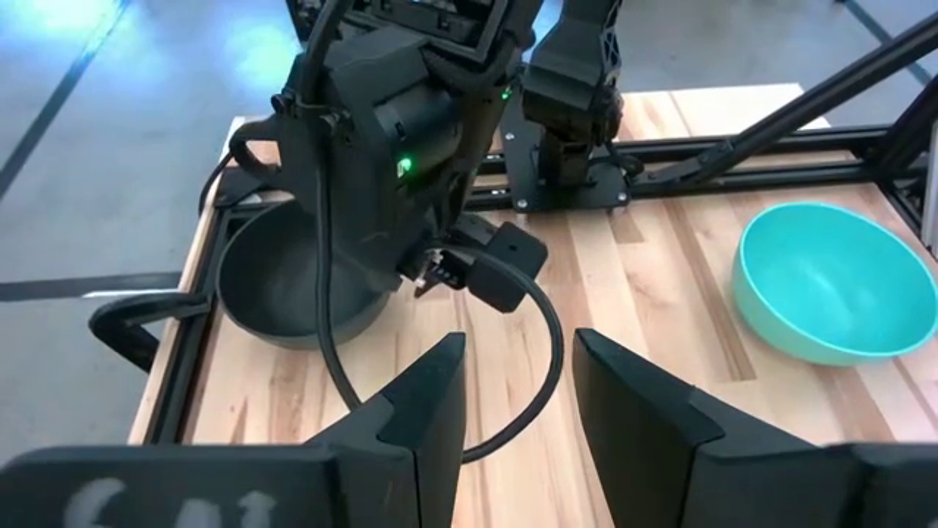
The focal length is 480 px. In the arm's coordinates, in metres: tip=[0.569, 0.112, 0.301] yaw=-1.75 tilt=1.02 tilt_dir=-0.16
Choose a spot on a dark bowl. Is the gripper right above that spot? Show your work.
Dark bowl: at (286, 279)
Going straight down, the gripper lands: below the image
Error right in the image ≈ -0.194 m
Error up in the image ≈ 0.214 m
Image right, in the arm's axes = (cos(yaw), sin(yaw)) = (cos(-1.75), sin(-1.75)) = (-0.178, -0.984)
Image up, in the arm's axes = (-sin(yaw), cos(yaw)) = (0.984, -0.178)
Move = error right × image right + error up × image up = -0.194 × (-0.178, -0.984) + 0.214 × (0.984, -0.178) = (0.245, 0.153) m
Target = tip + move = (0.569, 0.112) + (0.245, 0.153) = (0.814, 0.265) m
Length of the move = √(0.245² + 0.153²) = 0.289 m
Lined up (within 0.02 m)? 0.289 ≥ 0.02, so no
